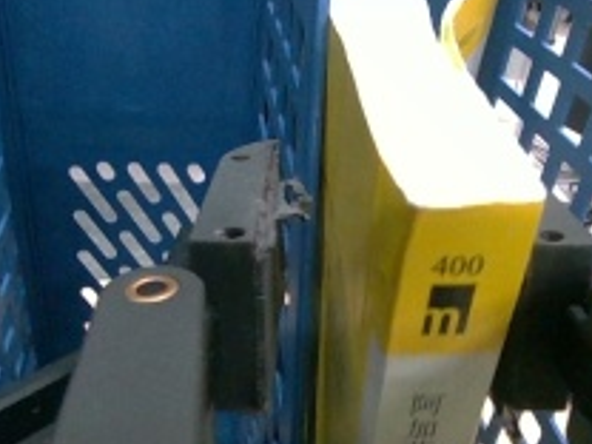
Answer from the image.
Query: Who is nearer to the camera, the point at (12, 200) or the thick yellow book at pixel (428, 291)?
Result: Weighing the point at (12, 200) against the thick yellow book at pixel (428, 291) for camera distance, the nearer is the thick yellow book at pixel (428, 291).
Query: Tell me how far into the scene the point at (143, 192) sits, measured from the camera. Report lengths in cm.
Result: Relative to the camera, the point at (143, 192) sits at a depth of 23.5 cm.
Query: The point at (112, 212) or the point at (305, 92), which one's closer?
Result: Of the point at (305, 92) and the point at (112, 212), the lower depth value goes to the point at (305, 92).
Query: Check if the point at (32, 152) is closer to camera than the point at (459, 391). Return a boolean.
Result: false
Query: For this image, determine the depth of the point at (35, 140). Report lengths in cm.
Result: Measured from the camera, the point at (35, 140) is 21.8 cm away.
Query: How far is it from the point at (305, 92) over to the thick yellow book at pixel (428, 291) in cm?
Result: The point at (305, 92) and the thick yellow book at pixel (428, 291) sit about 4.6 cm from each other.
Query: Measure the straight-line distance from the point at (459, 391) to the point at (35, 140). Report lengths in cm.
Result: The point at (459, 391) and the point at (35, 140) are 18.2 cm apart.
